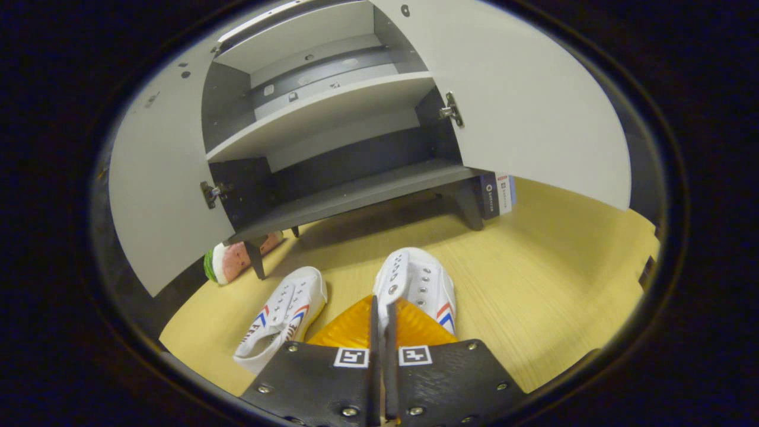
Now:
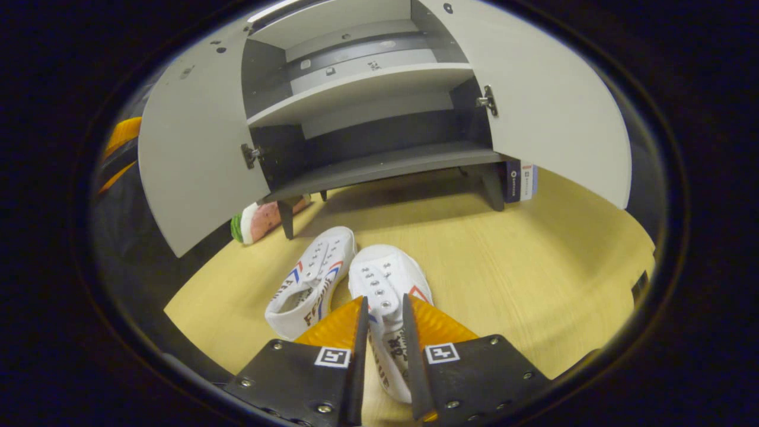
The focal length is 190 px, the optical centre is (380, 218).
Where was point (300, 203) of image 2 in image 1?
[269, 242]
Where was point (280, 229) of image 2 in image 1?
[251, 269]
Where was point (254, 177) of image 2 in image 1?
[216, 217]
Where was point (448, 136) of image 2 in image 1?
[416, 157]
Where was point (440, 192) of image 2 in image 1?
[413, 217]
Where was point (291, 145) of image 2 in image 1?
[256, 180]
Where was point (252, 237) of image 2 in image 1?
[226, 277]
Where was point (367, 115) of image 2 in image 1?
[331, 143]
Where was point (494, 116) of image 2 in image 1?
[460, 126]
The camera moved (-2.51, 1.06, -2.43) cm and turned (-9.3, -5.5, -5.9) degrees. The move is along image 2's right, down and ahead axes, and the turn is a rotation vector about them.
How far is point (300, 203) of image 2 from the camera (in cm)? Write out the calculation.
Match in image 1: (269, 242)
Lens distortion: too large to triangulate
Depth by eye ≈ 53.0 cm
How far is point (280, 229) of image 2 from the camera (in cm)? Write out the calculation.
Match in image 1: (251, 269)
Lens distortion: too large to triangulate
Depth by eye ≈ 47.7 cm
